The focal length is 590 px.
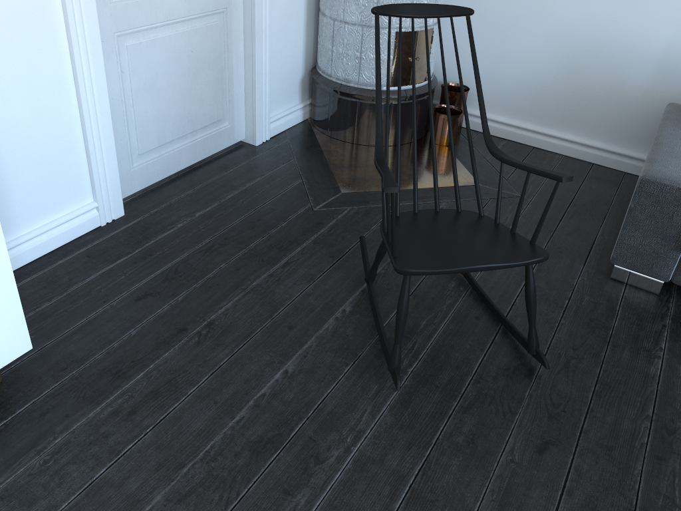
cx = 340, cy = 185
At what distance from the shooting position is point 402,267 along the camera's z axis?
1.74 metres

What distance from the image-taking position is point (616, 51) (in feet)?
10.3

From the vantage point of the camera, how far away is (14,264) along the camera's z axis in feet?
7.27

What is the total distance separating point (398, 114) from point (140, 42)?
1178 millimetres

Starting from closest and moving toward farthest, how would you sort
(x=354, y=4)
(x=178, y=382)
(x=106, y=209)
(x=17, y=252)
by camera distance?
(x=178, y=382)
(x=17, y=252)
(x=106, y=209)
(x=354, y=4)

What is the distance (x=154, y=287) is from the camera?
7.19ft

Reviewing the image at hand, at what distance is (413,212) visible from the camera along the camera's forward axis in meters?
2.16

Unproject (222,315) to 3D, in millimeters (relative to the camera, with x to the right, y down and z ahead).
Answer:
(-420, 460, 2085)

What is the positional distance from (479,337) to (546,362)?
0.25 meters

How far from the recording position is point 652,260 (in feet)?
7.49

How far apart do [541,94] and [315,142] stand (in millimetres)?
1348

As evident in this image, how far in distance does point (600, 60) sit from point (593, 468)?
225 centimetres

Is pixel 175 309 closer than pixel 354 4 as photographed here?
Yes

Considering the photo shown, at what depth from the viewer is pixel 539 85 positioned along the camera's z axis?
3410 mm

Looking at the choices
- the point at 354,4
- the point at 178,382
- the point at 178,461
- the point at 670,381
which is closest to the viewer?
the point at 178,461

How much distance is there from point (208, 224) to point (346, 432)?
120 cm

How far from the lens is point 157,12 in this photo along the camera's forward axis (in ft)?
8.28

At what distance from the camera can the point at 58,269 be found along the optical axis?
2247 millimetres

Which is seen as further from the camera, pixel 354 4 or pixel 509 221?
pixel 354 4

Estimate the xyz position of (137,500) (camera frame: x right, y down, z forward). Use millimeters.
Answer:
(-510, 793, 1474)

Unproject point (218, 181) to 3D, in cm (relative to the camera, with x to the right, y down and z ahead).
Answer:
(-61, -2, 292)

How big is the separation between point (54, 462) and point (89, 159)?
1200mm

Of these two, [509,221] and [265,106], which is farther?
[265,106]
